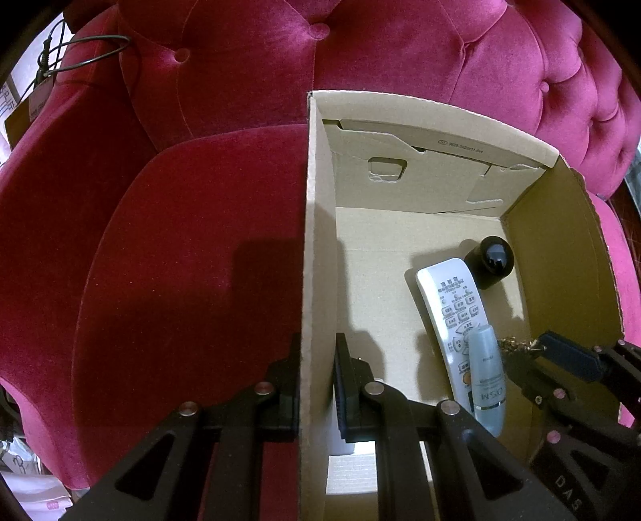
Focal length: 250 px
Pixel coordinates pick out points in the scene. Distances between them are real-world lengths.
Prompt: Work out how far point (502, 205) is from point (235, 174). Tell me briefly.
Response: About 285 millimetres, straight-line.

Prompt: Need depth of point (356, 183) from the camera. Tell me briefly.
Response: Maybe 188 millimetres.

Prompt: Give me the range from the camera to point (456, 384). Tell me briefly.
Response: It's about 143 millimetres away.

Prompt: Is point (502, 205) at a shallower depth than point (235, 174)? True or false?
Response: true

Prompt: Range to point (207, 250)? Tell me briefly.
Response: Roughly 209 millimetres from the viewpoint.

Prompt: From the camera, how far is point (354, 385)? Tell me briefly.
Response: Roughly 79 millimetres.

